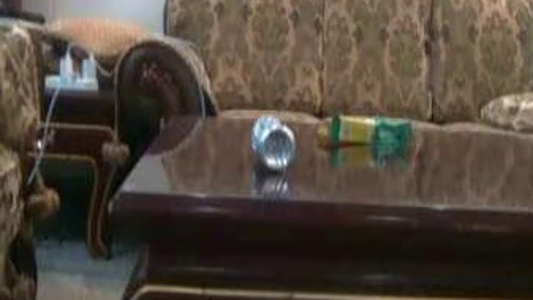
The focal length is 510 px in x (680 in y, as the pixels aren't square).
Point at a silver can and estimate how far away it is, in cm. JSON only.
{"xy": [272, 139], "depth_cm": 81.2}
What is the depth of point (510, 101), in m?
2.256
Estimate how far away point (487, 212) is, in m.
0.685
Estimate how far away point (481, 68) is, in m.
2.476
